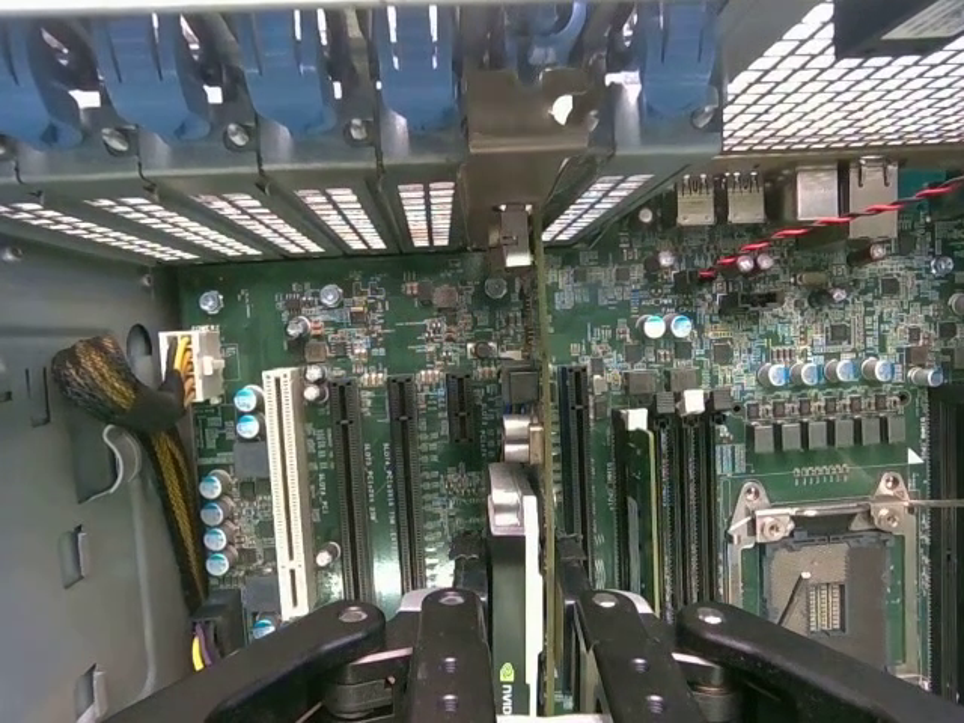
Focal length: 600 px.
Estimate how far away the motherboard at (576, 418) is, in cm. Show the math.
True span ≈ 26.4 cm
Opposite edges: (225, 393), (930, 445)
Span in the image = √((930 − 225)² + (445 − 393)²) = 707 px
Depth = focal length × true span ÷ span in the image = 600 × 26.4 ÷ 707 = 22.4 cm
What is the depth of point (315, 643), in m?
0.090
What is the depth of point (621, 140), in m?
0.105
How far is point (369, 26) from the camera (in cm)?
9.0
